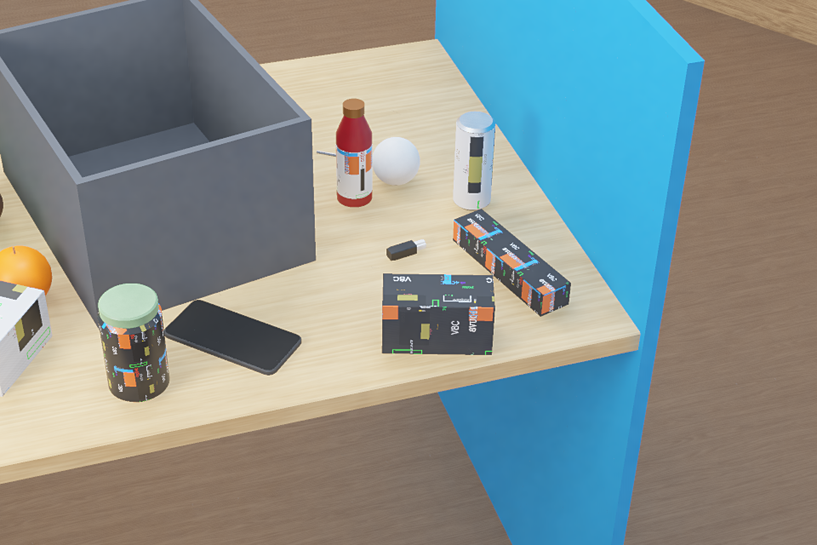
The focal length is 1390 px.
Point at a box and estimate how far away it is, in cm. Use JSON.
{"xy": [437, 314], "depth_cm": 166.3}
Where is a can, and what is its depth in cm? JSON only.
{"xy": [473, 160], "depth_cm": 188.6}
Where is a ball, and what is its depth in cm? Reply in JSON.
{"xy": [396, 161], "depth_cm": 194.1}
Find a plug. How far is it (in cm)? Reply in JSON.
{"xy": [405, 249], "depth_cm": 184.6}
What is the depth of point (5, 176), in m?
1.99
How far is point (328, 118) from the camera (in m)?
2.13
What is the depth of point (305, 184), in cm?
176.4
